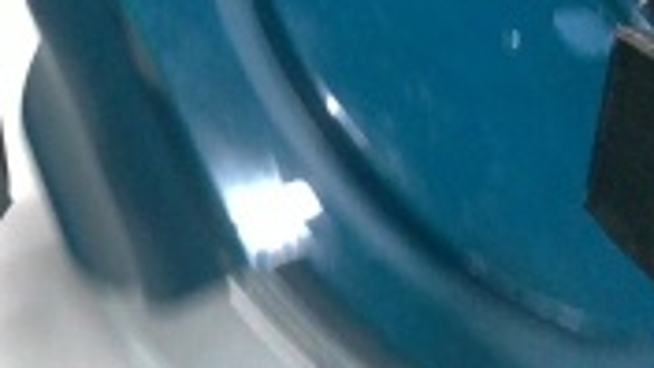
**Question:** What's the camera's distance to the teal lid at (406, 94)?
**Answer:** 12.1 centimeters

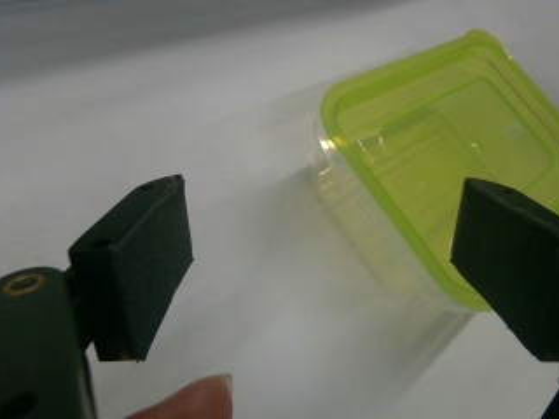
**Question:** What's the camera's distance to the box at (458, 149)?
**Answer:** 24.2 centimeters

